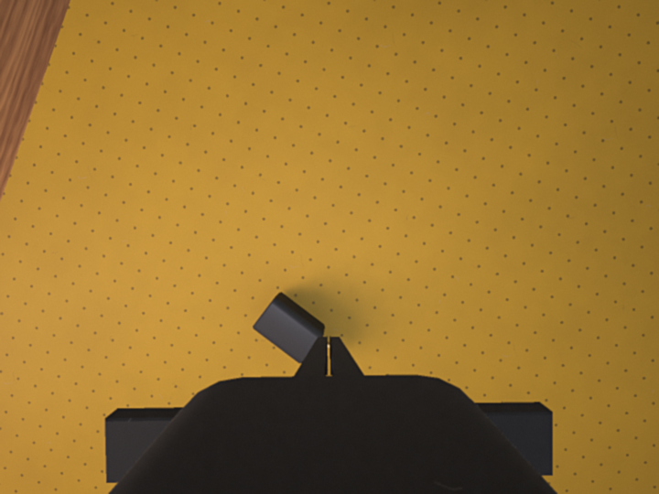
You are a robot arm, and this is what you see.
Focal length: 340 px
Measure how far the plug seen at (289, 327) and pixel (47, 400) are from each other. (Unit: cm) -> 20.7 cm
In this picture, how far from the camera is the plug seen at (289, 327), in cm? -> 22.8 cm
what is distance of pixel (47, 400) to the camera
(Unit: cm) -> 26.5 cm
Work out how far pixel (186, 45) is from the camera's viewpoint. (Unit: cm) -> 24.6 cm
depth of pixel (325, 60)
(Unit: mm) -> 244 mm
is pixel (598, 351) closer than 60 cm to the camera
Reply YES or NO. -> YES
